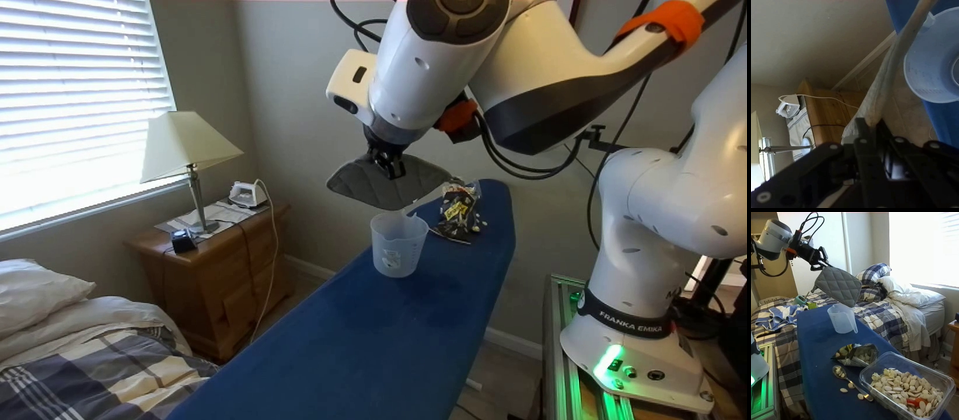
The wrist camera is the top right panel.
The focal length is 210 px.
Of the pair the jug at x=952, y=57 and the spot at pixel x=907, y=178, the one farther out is the jug at x=952, y=57.
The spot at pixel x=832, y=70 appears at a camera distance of 177 cm.
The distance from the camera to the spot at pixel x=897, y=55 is 16 cm.
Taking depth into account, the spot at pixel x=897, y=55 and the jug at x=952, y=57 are 31 cm apart.
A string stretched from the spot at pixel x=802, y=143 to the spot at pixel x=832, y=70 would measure 69 cm.
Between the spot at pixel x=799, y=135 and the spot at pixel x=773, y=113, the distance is 37 cm.
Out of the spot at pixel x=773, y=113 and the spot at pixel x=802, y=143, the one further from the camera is the spot at pixel x=773, y=113.
